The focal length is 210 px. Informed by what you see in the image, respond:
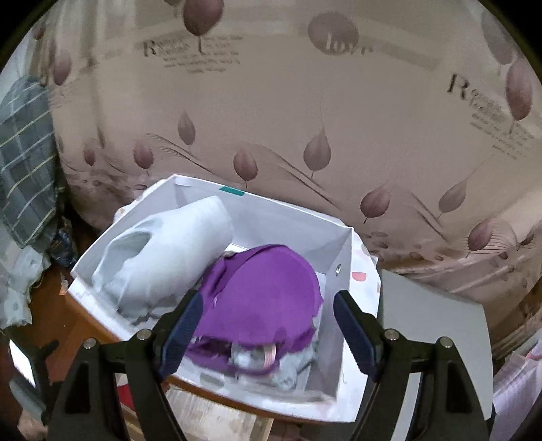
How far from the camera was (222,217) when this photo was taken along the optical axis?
23.7cm

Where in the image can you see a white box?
(342, 250)

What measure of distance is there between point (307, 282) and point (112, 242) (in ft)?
0.696

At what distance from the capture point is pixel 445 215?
1.027 feet

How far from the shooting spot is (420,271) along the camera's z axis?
0.387 m

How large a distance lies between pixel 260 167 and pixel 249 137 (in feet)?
0.239

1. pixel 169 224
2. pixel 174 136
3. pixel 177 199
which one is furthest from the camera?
pixel 174 136

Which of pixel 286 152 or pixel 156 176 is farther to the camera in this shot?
pixel 156 176

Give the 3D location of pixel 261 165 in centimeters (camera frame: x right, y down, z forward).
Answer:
(-1.2, -14.7, 42.8)

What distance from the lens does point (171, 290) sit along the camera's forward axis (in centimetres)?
20.5

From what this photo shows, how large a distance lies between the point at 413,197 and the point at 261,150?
323mm

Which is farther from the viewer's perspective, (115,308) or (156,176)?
(156,176)

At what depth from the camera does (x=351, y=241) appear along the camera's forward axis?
259 millimetres

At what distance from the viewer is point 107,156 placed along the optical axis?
17.59 inches

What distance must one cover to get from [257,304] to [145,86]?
1.624ft

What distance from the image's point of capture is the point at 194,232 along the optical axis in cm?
21.1

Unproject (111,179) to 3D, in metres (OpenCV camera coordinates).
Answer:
(-0.498, -0.175, 0.514)

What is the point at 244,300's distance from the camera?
0.660 feet
